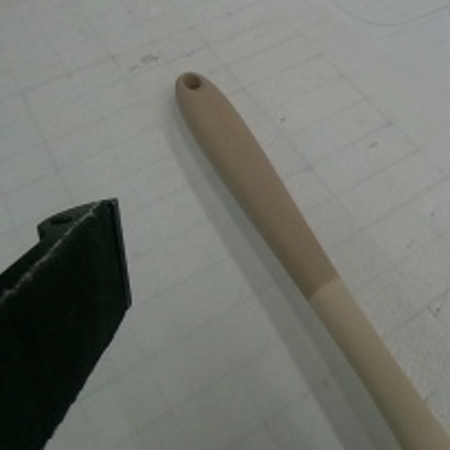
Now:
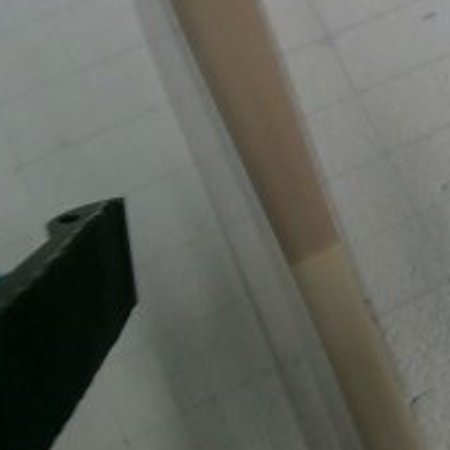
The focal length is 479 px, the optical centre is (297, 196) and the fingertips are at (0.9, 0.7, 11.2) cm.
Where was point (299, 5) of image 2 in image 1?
[287, 150]
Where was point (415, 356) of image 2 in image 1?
[416, 366]
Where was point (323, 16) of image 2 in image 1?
[304, 154]
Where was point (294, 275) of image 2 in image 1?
[312, 305]
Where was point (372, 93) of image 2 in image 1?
[345, 194]
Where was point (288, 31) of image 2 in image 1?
[283, 166]
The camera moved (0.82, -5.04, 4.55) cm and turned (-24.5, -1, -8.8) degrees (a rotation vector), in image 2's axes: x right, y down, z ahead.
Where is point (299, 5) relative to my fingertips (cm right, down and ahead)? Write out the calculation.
In image 1: (287, 150)
Lens distortion: small
Corrected for the turn = (287, 150) rotated by (24.5, 1, 8.8) degrees = (320, -80)
Shift in y = -80 - 5 = -85 px
Pixels from centre = -80 - 196 = -276 px
Depth = (focal length × move down - pixels from centre × move ahead) / shift = (479 × (-5.04) - (-276) × 4.55) / (-85) = (-2414.16 - (-1255.8)) / (-85) = -1158.36 / (-85) = 13.6 cm
Right of the camera = (x - centre x) × depth / focal length = (299 - 297) × 13.6 / 479 = 0.1 cm
Down from the camera = (y - centre y) × depth / focal length = (5 - 196) × 13.6 / 479 = -5.4 cm
From the fingertips = (right, down, depth) - fingertips = (0.1, -5.4, 13.6) - (0.9, 0.7, 11.2) = (-0.8, -6.1, 2.4) cm
Is that point where the fingertips would close? no
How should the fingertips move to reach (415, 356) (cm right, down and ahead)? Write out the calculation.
In image 1: (416, 366)
Lens distortion: small
Corrected for the turn = (416, 366) rotated by (24.5, 1, 8.8) degrees = (407, 171)
Shift in y = 171 - 356 = -185 px
Pixels from centre = 171 - 196 = -25 px
Depth = (focal length × move down - pixels from centre × move ahead) / shift = (479 × (-5.04) - (-25) × 4.55) / (-185) = (-2414.16 - (-113.75)) / (-185) = -2300.41 / (-185) = 12.4 cm
Right of the camera = (x - centre x) × depth / focal length = (415 - 297) × 12.4 / 479 = 3.1 cm
Down from the camera = (y - centre y) × depth / focal length = (356 - 196) × 12.4 / 479 = 4.1 cm
From the fingertips = (right, down, depth) - fingertips = (3.1, 4.1, 12.4) - (0.9, 0.7, 11.2) = (2.2, 3.4, 1.2) cm
Is that point where the fingertips would close? no
